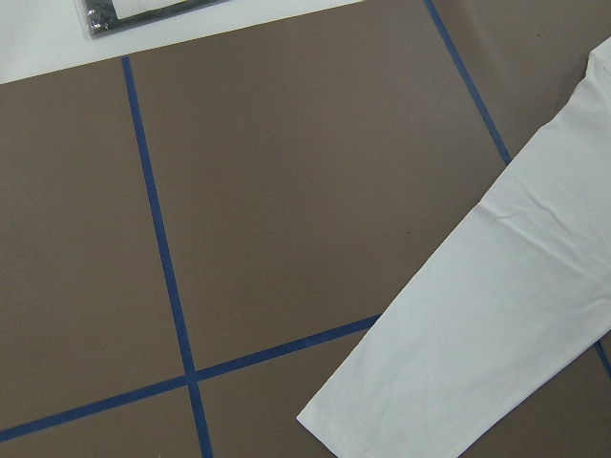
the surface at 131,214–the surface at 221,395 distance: 22 cm
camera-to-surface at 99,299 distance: 46 cm
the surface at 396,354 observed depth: 44 cm
